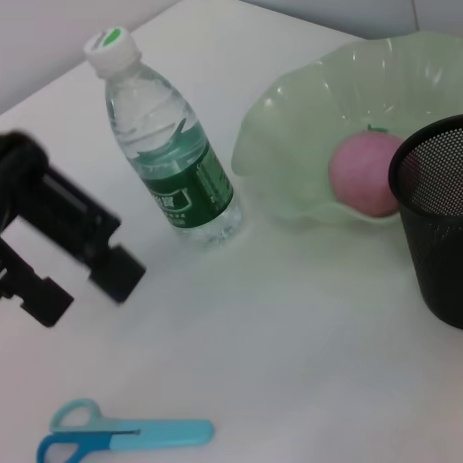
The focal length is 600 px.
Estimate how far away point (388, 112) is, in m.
0.528
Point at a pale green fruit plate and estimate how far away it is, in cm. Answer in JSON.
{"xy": [298, 106], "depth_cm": 52.8}
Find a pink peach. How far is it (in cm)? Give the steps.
Position in the image: (360, 172)
Endpoints: (361, 214), (366, 129)
Span in pixels = √((366 − 361)² + (214 − 129)²) = 85 px
Actual span ≈ 6.1 cm
Depth = focal length × actual span / span in pixels = 600 × 6.1 / 85 = 43.1 cm
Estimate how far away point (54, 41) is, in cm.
81.1
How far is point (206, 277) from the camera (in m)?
0.469
